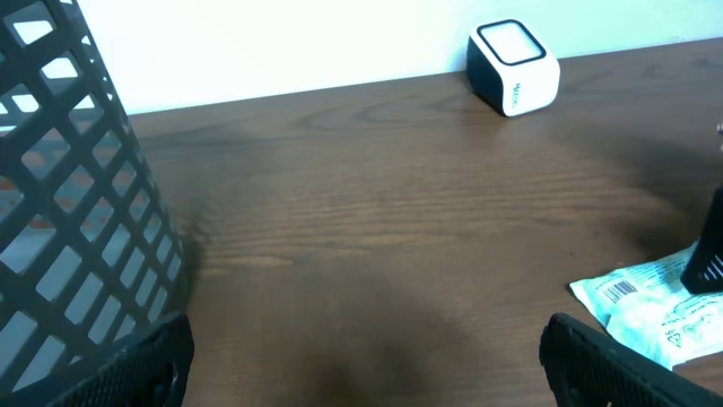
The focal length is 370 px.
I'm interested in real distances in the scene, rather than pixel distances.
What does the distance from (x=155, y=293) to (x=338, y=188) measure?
0.212 m

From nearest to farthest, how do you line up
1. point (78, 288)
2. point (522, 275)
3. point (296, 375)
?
point (78, 288)
point (296, 375)
point (522, 275)

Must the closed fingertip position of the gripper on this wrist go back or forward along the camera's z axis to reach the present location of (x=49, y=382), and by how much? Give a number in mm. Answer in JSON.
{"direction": "back", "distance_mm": 34}

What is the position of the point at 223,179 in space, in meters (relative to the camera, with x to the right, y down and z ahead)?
(-0.174, -0.030, 0.446)

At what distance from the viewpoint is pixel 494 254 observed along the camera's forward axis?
1.103ft

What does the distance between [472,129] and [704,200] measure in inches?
9.76

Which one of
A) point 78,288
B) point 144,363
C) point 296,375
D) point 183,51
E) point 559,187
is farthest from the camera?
point 183,51

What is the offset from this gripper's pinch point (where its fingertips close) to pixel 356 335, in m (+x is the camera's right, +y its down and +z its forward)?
(-0.006, 0.071, 0.197)

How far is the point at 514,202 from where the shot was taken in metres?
0.381

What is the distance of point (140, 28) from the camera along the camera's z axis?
0.501 m

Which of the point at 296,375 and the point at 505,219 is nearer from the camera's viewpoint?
the point at 296,375

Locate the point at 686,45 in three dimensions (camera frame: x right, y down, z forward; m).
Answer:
(0.527, -0.260, 0.598)

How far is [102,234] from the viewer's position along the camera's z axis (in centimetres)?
20.5

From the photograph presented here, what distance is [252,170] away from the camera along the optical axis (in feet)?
1.491

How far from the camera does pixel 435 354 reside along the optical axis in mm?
276

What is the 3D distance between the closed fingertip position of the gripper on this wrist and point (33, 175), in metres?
0.167

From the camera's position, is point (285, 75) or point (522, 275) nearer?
point (522, 275)

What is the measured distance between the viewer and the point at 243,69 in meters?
0.556

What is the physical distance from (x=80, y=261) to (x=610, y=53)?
2.437 feet

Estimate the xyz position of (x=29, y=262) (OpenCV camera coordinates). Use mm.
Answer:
(-150, 26, 162)

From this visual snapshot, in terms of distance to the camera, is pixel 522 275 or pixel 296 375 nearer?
pixel 296 375

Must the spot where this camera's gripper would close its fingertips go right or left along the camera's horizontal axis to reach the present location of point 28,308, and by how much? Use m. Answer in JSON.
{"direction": "left", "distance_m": 0.146}

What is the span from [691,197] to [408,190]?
285mm

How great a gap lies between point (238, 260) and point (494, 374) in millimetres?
244

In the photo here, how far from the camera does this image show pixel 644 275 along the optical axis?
0.995 ft

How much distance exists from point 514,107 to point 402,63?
195 mm

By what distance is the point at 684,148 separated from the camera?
419mm
